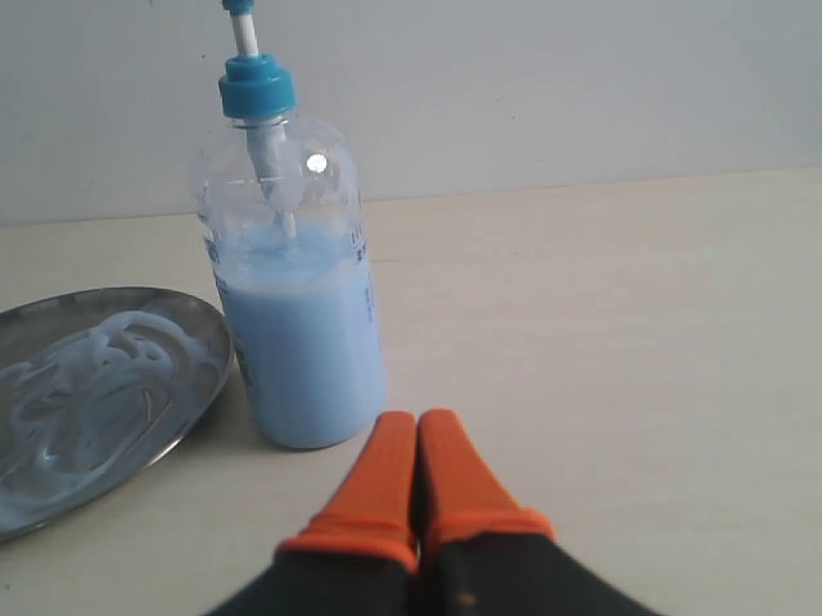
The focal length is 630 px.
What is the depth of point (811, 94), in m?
0.620
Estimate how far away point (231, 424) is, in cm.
40.8
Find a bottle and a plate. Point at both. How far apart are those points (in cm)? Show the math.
Bottle: pixel (278, 195), depth ≈ 30.9 cm
Plate: pixel (112, 371), depth ≈ 46.1 cm
Gap in the image plane ≈ 18.4 cm
Depth gap = 46.1 − 30.9 = 15.2 cm
Distance = √(gap in the image plane² + depth gap²) = √(18.4² + 15.2²) = 23.9 cm
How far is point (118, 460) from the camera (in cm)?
38.5
